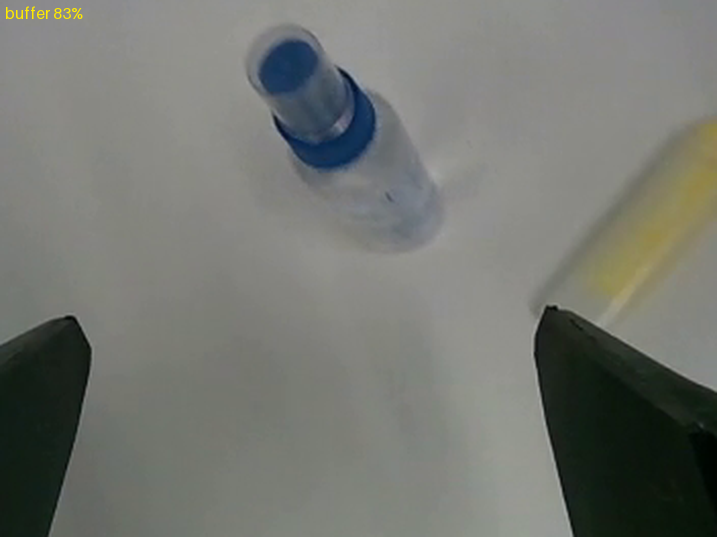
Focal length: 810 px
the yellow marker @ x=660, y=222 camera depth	253 mm.
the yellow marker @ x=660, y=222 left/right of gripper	Right.
